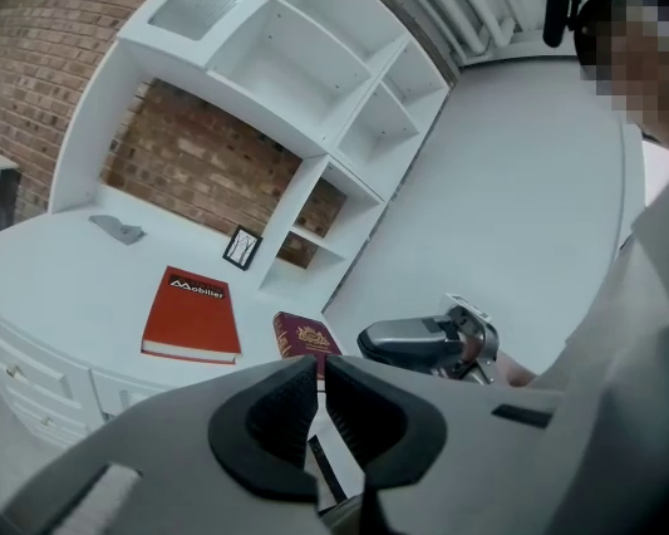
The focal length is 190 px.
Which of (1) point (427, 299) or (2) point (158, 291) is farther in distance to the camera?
(1) point (427, 299)

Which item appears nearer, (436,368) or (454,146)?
(436,368)

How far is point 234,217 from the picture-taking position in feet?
2.43

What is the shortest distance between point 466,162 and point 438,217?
1.154 ft

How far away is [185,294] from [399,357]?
1.403 feet

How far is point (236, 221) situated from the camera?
0.75m

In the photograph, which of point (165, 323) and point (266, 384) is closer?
point (266, 384)

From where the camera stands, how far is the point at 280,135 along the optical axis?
0.55 meters

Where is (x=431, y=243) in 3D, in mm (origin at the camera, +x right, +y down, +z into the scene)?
(463, -115, 861)

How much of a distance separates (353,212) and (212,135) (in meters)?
0.66

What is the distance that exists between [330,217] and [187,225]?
0.66 meters

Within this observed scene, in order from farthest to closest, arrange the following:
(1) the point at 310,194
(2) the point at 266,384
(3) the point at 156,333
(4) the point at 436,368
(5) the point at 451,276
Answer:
(1) the point at 310,194 > (5) the point at 451,276 > (3) the point at 156,333 > (4) the point at 436,368 > (2) the point at 266,384

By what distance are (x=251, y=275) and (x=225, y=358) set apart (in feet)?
1.36

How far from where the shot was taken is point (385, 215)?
44.49 inches

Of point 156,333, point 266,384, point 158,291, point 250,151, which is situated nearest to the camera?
point 266,384

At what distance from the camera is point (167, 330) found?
244 mm

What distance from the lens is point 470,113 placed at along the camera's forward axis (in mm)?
849

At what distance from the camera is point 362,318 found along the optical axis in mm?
1014

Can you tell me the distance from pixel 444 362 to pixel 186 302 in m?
0.45

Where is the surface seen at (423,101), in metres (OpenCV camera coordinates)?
(0.432, -0.770, 0.676)

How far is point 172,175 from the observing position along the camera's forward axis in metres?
0.55

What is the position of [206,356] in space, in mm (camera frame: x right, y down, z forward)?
(-223, 159, 275)

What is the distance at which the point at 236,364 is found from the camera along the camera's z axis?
31.8 centimetres
